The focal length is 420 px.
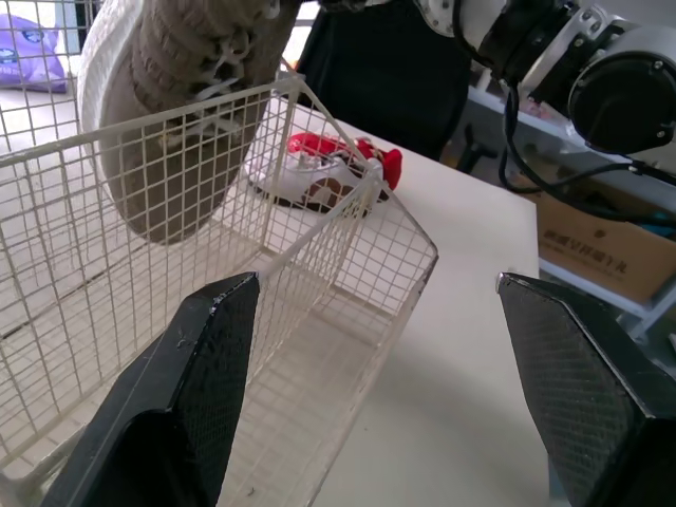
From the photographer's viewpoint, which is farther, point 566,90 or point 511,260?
point 511,260

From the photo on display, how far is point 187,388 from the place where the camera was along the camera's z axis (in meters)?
0.060

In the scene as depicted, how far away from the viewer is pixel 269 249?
0.415m

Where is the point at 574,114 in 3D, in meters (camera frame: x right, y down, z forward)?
(0.148, -0.089, 0.264)

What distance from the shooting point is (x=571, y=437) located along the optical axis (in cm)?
6.9

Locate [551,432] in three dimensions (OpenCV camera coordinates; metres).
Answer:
(0.038, 0.033, 0.076)

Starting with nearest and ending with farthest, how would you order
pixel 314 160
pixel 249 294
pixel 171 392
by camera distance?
pixel 171 392 → pixel 249 294 → pixel 314 160

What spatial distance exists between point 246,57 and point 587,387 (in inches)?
8.48

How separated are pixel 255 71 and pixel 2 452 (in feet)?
0.818

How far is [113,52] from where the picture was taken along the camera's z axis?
0.209 metres

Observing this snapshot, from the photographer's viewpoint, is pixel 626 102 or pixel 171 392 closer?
pixel 171 392

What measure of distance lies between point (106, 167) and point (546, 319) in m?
0.218

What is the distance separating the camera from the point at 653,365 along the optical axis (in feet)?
0.199

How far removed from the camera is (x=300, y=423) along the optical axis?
28.5cm

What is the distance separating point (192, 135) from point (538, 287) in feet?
0.655

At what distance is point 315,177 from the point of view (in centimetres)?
48.7

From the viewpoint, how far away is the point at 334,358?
0.339 m

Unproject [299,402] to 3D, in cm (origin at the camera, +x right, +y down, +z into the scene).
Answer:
(-3.0, 10.6, 29.8)

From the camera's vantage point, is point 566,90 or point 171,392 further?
point 566,90

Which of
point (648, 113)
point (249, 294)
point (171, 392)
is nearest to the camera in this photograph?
point (171, 392)

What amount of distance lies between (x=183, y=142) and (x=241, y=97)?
4.1cm

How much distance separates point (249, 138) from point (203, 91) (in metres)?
0.045

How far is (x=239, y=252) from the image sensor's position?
399 mm
